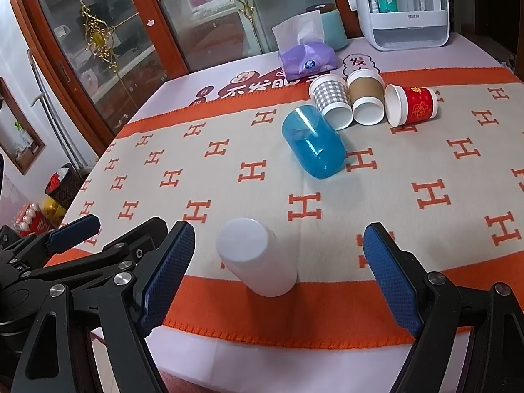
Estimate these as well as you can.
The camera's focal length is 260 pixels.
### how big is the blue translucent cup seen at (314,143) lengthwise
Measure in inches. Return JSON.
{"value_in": 4.6}

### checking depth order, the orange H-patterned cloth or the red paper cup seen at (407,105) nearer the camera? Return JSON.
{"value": "orange H-patterned cloth"}

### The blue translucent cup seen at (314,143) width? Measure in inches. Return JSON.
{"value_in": 2.7}

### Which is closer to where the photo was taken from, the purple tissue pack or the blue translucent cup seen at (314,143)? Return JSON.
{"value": "blue translucent cup"}

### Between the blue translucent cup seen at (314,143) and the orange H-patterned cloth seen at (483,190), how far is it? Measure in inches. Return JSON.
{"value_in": 10.1}

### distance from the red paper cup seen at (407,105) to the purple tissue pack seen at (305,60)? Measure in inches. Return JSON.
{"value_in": 12.4}

